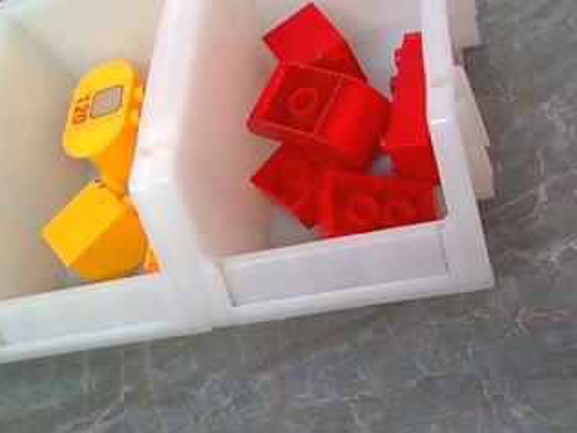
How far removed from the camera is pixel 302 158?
13.01 inches

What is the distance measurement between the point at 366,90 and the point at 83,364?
19.2cm

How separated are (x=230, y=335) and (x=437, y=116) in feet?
0.489

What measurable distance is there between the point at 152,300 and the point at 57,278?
9.9 centimetres

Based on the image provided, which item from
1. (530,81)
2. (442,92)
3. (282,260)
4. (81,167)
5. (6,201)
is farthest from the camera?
(81,167)

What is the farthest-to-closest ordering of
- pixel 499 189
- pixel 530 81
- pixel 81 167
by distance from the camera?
pixel 81 167, pixel 530 81, pixel 499 189

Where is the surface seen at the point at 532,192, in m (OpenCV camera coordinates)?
(0.105, -0.011, 0.297)

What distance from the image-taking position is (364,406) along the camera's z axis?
28.5cm

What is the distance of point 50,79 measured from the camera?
415 mm

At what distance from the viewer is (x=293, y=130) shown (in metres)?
0.314

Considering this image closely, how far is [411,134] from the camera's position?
297 millimetres

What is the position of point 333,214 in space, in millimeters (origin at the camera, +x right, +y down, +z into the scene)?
(19, -1, 301)

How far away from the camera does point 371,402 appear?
0.284 metres

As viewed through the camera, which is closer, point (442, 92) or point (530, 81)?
point (442, 92)

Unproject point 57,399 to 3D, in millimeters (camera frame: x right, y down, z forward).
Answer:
(-110, 89, 362)

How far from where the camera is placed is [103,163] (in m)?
0.388

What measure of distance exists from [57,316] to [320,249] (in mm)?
129

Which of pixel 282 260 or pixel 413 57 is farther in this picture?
pixel 413 57

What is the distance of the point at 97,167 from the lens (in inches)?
15.49

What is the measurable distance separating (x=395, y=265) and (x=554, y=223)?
0.074m

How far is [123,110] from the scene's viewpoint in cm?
39.1

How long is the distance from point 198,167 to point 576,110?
0.166 m

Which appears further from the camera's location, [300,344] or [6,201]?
[6,201]
